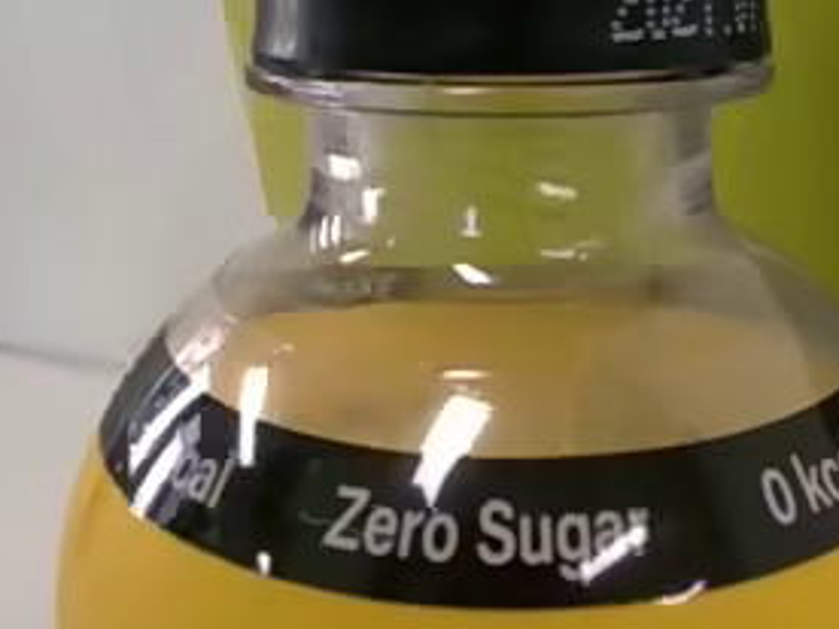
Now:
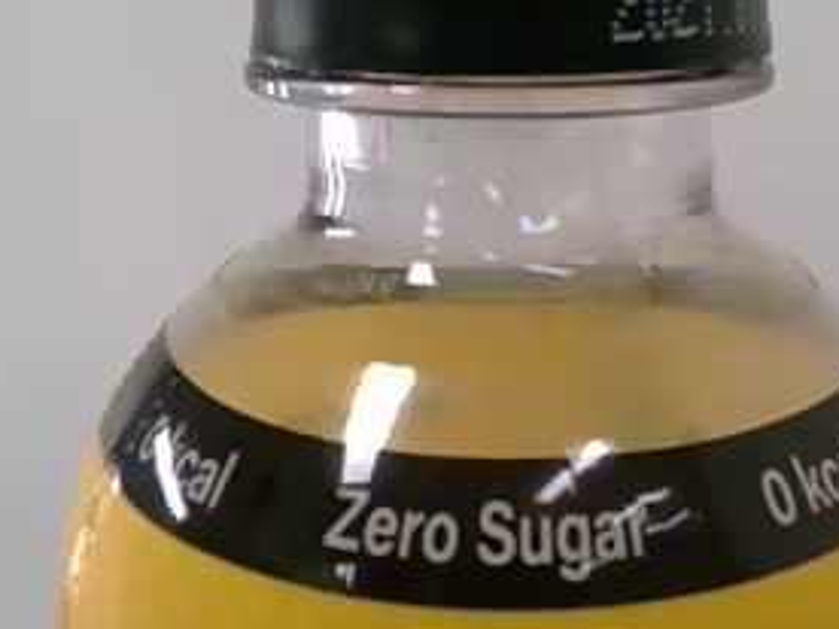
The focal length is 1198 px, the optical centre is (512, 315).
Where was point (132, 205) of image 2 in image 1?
out of view
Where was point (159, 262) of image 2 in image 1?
out of view
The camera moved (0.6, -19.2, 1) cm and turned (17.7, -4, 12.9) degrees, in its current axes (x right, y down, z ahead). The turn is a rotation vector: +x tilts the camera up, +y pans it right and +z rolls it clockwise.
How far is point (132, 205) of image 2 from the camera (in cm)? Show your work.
In image 1: out of view, so can't triangulate
Depth ≈ 49.1 cm
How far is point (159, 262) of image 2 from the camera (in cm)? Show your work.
In image 1: out of view, so can't triangulate
Depth ≈ 48.8 cm
